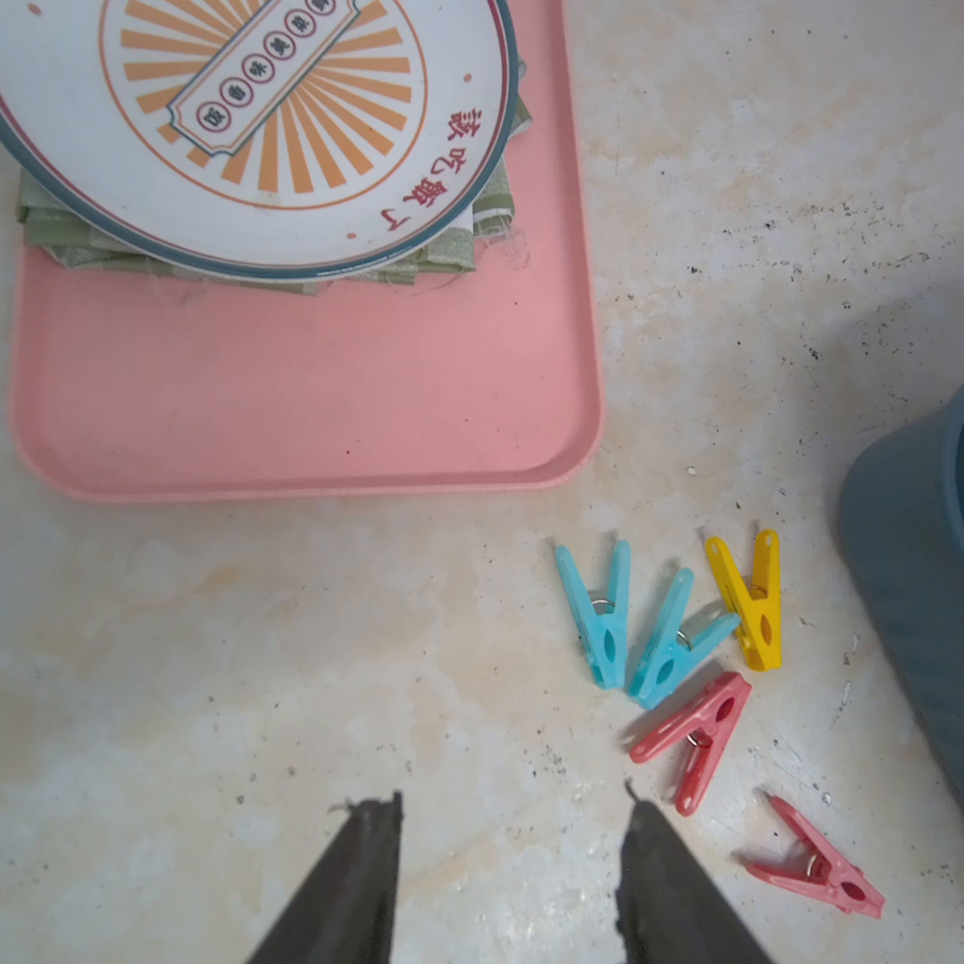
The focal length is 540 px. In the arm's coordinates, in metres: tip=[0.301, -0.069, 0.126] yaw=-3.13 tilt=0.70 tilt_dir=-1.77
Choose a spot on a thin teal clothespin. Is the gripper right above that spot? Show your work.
Thin teal clothespin: pixel (603, 627)
Where the gripper would land: (439, 715)
Error right in the image ≈ 0.062 m
Error up in the image ≈ 0.030 m
Image right, in the arm's axes = (cos(yaw), sin(yaw)) = (cos(-3.13), sin(-3.13)) = (-1.000, -0.012)
Image up, in the arm's axes = (-sin(yaw), cos(yaw)) = (0.012, -1.000)
Move = error right * image right + error up * image up = 0.062 * (-1.000, -0.012) + 0.030 * (0.012, -1.000) = (-0.062, -0.031) m
Goal = tip + move = (0.301, -0.069) + (-0.062, -0.031) = (0.239, -0.100) m
Length of the move = sqrt((-0.062)^2 + (-0.031)^2) = 0.069 m
Lined up (within 0.02 m)? 0.069 >= 0.02, so no
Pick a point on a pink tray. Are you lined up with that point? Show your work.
Pink tray: pixel (185, 390)
Where the gripper would land: (439, 715)
Error right in the image ≈ -0.100 m
Error up in the image ≈ 0.114 m
Image right, in the arm's axes = (cos(yaw), sin(yaw)) = (cos(-3.13), sin(-3.13)) = (-1.000, -0.012)
Image up, in the arm's axes = (-sin(yaw), cos(yaw)) = (0.012, -1.000)
Move = error right * image right + error up * image up = -0.100 * (-1.000, -0.012) + 0.114 * (0.012, -1.000) = (0.101, -0.113) m
Goal = tip + move = (0.301, -0.069) + (0.101, -0.113) = (0.402, -0.182) m
Length of the move = sqrt(0.101^2 + (-0.113)^2) = 0.152 m
Lined up (within 0.02 m)? 0.152 >= 0.02, so no
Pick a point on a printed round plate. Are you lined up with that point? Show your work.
Printed round plate: pixel (271, 138)
Where the gripper would land: (439, 715)
Error right in the image ≈ -0.071 m
Error up in the image ≈ 0.208 m
Image right, in the arm's axes = (cos(yaw), sin(yaw)) = (cos(-3.13), sin(-3.13)) = (-1.000, -0.012)
Image up, in the arm's axes = (-sin(yaw), cos(yaw)) = (0.012, -1.000)
Move = error right * image right + error up * image up = -0.071 * (-1.000, -0.012) + 0.208 * (0.012, -1.000) = (0.073, -0.207) m
Goal = tip + move = (0.301, -0.069) + (0.073, -0.207) = (0.374, -0.276) m
Length of the move = sqrt(0.073^2 + (-0.207)^2) = 0.219 m
Lined up (within 0.02 m)? 0.219 >= 0.02, so no
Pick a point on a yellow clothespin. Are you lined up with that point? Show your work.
Yellow clothespin: pixel (758, 604)
Where the gripper would land: (439, 715)
Error right in the image ≈ 0.129 m
Error up in the image ≈ 0.039 m
Image right, in the arm's axes = (cos(yaw), sin(yaw)) = (cos(-3.13), sin(-3.13)) = (-1.000, -0.012)
Image up, in the arm's axes = (-sin(yaw), cos(yaw)) = (0.012, -1.000)
Move = error right * image right + error up * image up = 0.129 * (-1.000, -0.012) + 0.039 * (0.012, -1.000) = (-0.129, -0.041) m
Goal = tip + move = (0.301, -0.069) + (-0.129, -0.041) = (0.172, -0.110) m
Length of the move = sqrt((-0.129)^2 + (-0.041)^2) = 0.135 m
Lined up (within 0.02 m)? 0.135 >= 0.02, so no
